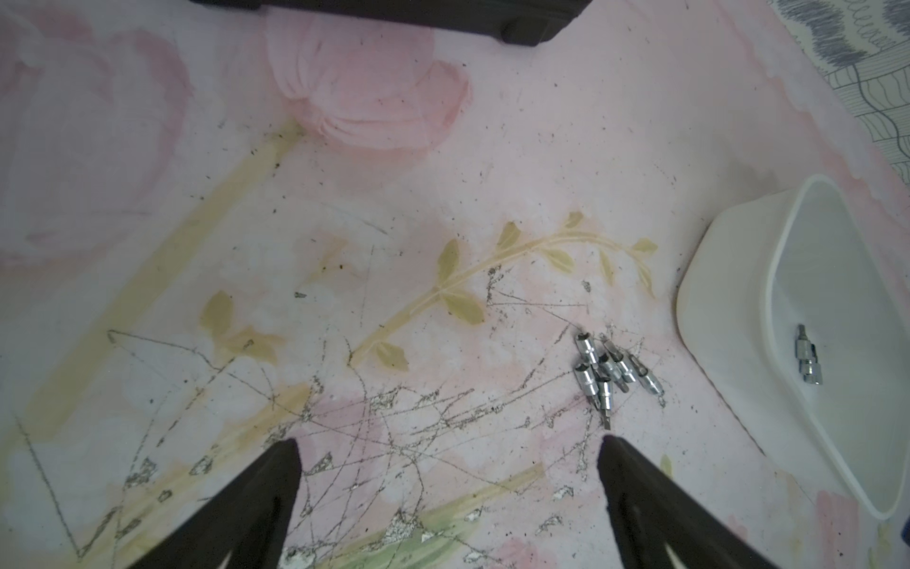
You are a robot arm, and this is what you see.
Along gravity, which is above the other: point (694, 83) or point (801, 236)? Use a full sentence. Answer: The one that's higher is point (801, 236).
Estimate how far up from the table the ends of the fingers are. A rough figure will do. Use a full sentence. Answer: To bring its tips level with the table, the hand must descend 80mm.
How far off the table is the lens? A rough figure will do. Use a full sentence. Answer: The camera is 171mm above the table.
